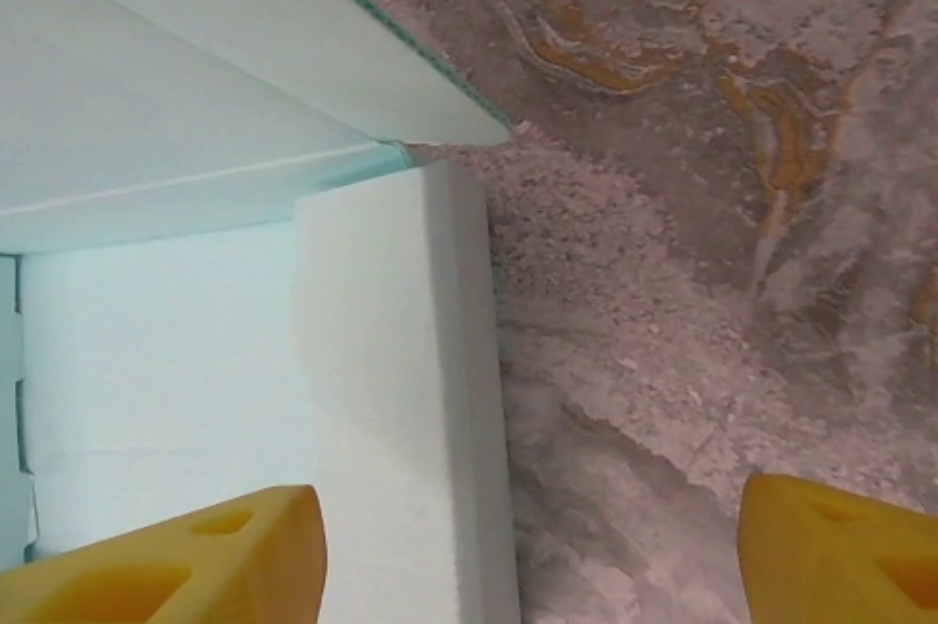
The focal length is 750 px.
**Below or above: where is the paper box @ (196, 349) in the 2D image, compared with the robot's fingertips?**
above

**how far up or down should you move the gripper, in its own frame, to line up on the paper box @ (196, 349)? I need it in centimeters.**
down by 4

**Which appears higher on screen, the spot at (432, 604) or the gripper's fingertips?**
the gripper's fingertips

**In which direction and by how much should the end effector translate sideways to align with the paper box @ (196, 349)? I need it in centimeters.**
left by 9

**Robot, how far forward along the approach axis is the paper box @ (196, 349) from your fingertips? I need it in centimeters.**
10

